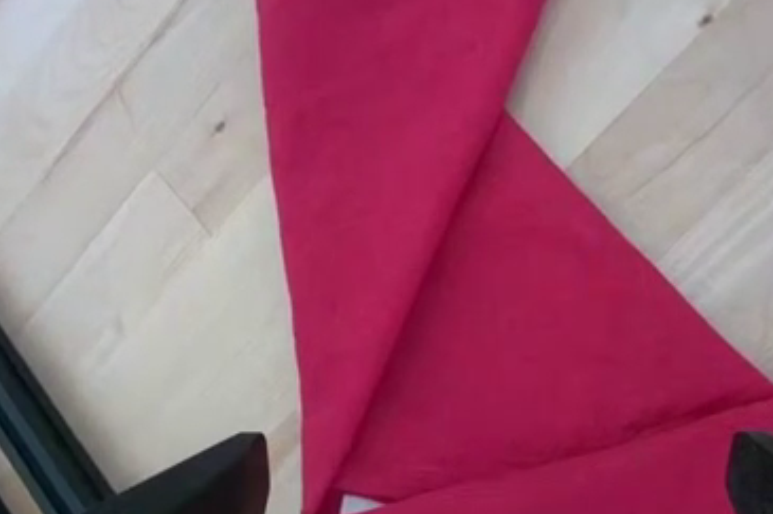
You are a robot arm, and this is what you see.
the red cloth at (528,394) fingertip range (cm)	13.8
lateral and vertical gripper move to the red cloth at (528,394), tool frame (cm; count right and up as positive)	(2.0, -4.4)
